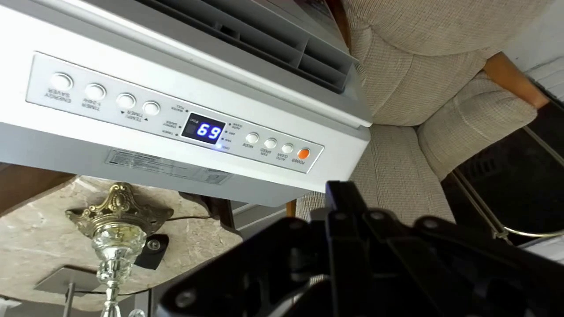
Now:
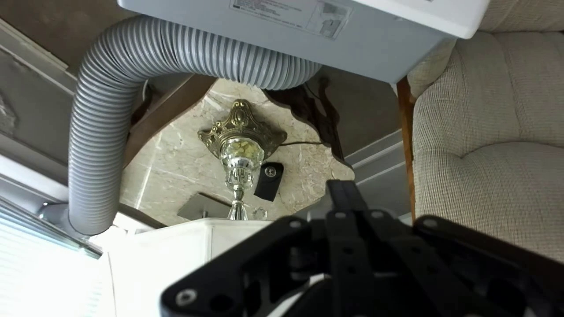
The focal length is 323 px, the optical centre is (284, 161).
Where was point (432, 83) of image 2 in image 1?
hidden
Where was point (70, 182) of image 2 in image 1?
out of view
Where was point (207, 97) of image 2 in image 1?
[79, 180]
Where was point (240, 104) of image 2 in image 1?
[120, 187]
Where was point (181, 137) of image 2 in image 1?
[43, 216]
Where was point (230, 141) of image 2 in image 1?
[106, 226]
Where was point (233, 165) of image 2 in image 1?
[109, 256]
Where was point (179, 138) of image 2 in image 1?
[40, 217]
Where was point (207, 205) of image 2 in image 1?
[75, 277]
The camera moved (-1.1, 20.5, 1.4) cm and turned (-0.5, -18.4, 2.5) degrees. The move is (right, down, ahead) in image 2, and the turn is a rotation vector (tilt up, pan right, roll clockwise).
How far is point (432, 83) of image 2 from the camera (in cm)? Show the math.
Match in image 1: hidden, so can't triangulate
Depth ≈ 80.8 cm
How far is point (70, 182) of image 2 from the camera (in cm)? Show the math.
Match in image 1: out of view, so can't triangulate
Depth ≈ 88.3 cm
